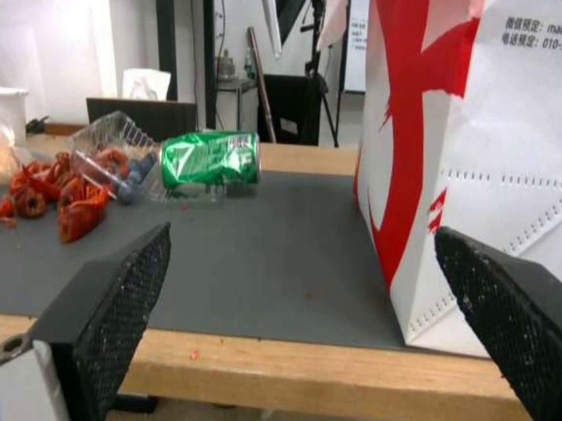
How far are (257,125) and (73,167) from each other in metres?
2.426

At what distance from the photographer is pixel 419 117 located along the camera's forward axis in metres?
0.216

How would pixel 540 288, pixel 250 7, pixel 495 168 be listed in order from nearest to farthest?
pixel 540 288
pixel 495 168
pixel 250 7

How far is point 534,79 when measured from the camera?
0.178 metres

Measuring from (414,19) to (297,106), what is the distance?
2.557 meters

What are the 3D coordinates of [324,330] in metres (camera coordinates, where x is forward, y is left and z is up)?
(0.239, -0.033, -0.068)

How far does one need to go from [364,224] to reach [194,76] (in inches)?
41.95

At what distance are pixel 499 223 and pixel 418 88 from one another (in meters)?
0.082

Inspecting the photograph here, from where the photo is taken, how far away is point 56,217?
15.40 inches

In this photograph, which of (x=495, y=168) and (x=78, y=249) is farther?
(x=78, y=249)

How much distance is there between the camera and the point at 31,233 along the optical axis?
1.167 feet

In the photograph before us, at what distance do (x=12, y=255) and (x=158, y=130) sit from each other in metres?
0.466

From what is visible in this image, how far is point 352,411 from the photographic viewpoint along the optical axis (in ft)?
0.651

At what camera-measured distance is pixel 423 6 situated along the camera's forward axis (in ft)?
0.696

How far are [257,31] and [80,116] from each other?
2131 mm

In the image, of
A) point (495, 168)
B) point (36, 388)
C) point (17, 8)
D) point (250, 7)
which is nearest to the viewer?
point (36, 388)

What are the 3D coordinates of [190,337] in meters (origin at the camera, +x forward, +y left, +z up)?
(0.228, 0.065, -0.070)

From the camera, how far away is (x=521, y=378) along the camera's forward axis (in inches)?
3.20

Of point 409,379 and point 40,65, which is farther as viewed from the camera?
point 40,65

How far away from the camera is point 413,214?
0.221 metres

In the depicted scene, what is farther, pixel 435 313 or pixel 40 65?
pixel 40 65

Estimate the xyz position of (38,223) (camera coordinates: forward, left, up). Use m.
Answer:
(0.375, 0.294, -0.012)

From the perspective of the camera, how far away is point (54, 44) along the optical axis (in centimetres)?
78.2
